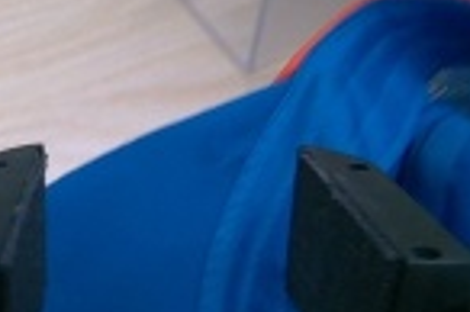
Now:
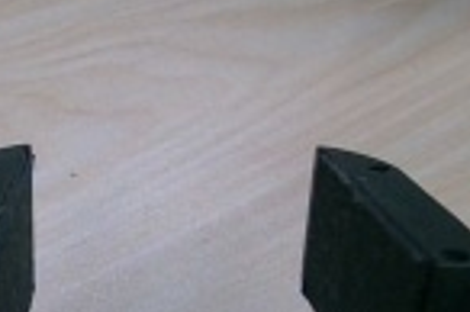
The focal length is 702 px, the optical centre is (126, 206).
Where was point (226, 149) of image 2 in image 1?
hidden
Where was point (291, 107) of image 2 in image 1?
hidden
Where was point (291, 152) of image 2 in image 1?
hidden
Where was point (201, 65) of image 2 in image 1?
[101, 143]
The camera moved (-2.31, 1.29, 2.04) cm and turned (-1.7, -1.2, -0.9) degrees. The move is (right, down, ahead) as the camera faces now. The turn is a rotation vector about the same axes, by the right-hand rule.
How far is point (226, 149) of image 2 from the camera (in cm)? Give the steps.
Match in image 1: hidden, so can't triangulate
Estimated depth: about 17.5 cm
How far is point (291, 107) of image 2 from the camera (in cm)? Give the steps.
Match in image 1: hidden, so can't triangulate
Estimated depth: about 18.3 cm
